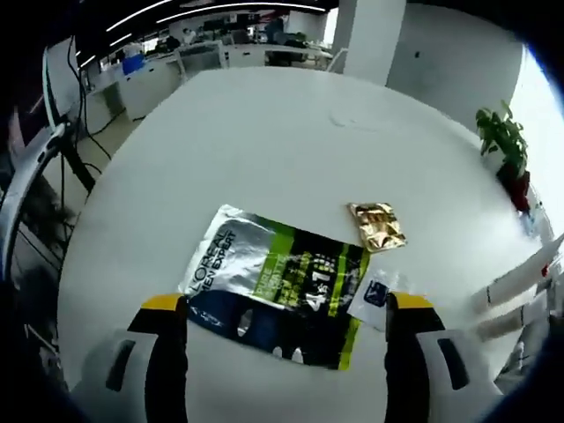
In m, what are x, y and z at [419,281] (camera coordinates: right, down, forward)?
(0.148, 0.078, 0.156)

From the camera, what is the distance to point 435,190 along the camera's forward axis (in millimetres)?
250

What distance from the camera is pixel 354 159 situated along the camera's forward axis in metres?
0.264

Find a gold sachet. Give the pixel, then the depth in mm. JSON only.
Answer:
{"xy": [377, 225], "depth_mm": 194}

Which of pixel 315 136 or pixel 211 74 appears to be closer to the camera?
pixel 315 136

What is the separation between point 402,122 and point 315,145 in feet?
1.163

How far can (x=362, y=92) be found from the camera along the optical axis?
0.543m

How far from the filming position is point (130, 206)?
0.588 feet

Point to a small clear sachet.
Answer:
(379, 295)

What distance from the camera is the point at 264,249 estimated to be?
16.7 cm

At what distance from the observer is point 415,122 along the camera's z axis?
1.478 feet

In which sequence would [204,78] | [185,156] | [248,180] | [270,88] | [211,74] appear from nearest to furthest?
[248,180] < [185,156] < [270,88] < [204,78] < [211,74]

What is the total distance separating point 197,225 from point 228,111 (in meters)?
0.268

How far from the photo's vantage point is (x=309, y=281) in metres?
0.152

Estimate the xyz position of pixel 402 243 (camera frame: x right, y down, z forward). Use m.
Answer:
(0.134, 0.037, 0.183)

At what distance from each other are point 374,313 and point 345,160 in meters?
0.207

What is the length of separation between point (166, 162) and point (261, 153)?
0.143m

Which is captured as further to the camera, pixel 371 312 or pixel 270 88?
pixel 270 88

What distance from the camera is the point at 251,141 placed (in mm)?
267
